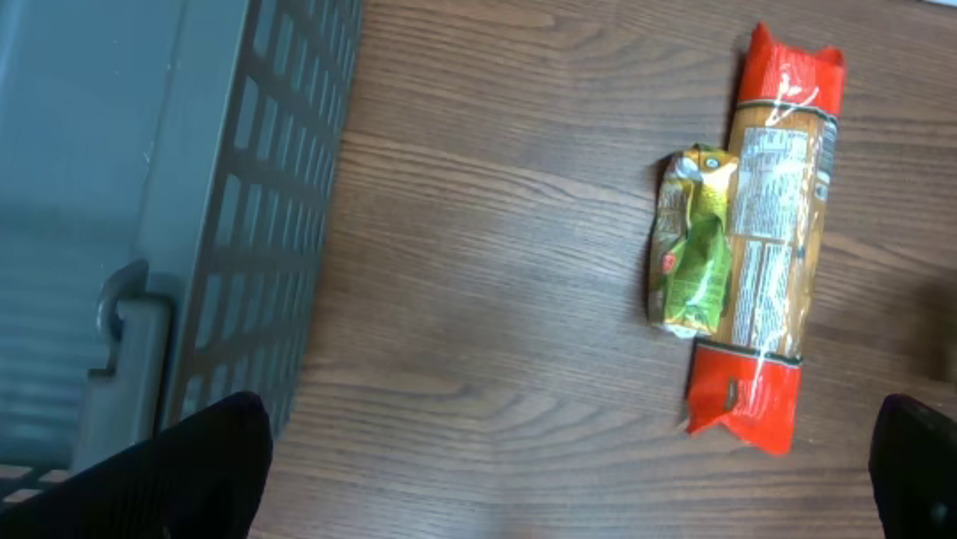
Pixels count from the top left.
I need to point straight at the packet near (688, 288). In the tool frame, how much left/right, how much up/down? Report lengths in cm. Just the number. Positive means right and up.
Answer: [8.3, -13.7]
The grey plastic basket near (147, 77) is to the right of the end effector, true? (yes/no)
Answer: No
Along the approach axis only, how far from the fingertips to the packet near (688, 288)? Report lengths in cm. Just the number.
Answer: 25.5
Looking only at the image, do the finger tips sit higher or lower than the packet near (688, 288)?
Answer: Lower
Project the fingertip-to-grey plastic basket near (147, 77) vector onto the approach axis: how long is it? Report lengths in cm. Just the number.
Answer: 33.8
